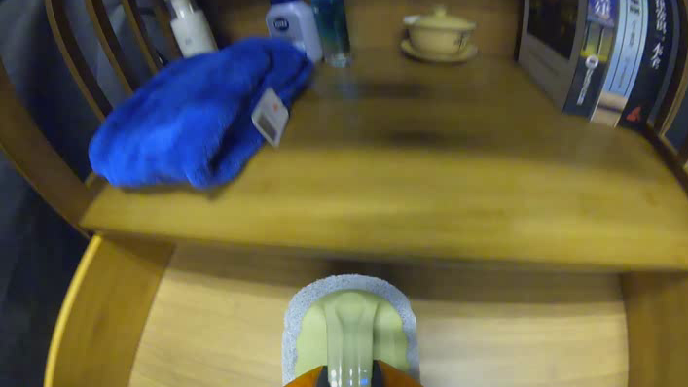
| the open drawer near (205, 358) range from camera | 23.3cm |
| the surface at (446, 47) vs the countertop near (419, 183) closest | the countertop near (419, 183) |
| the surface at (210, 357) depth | 23.4cm |
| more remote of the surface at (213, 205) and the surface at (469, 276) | the surface at (469, 276) |
